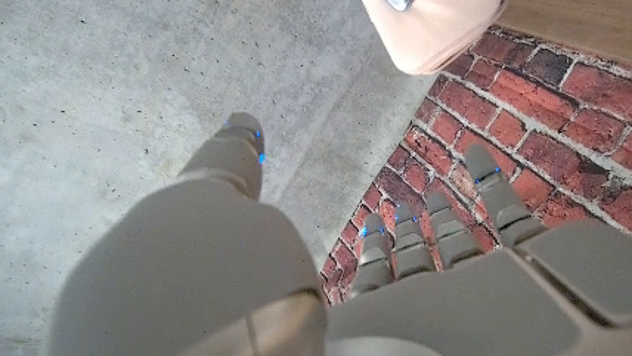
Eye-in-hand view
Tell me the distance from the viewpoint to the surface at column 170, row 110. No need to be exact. 869 mm
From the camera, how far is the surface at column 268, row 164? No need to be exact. 993 mm
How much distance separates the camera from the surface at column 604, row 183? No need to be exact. 468 mm
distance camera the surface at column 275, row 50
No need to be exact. 861 mm
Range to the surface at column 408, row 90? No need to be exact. 984 mm
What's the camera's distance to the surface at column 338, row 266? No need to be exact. 1031 mm
